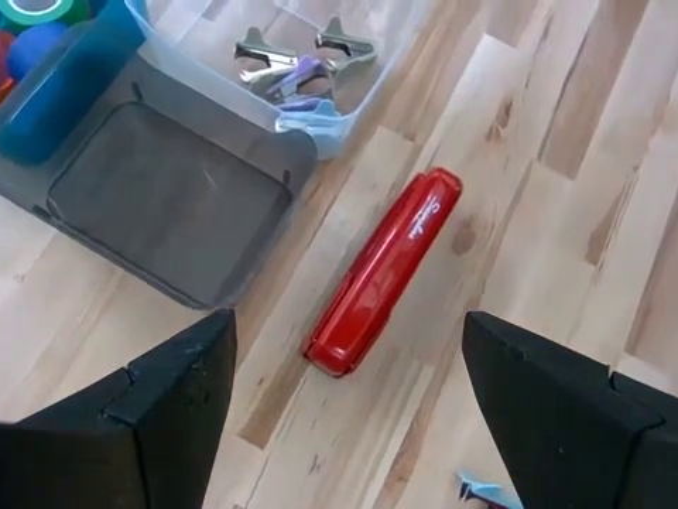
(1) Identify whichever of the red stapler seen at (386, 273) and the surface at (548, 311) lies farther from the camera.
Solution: the surface at (548, 311)
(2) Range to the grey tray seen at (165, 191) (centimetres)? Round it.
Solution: 36 cm
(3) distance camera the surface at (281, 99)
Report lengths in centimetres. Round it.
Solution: 38 cm
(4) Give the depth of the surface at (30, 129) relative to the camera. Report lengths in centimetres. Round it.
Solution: 32 cm
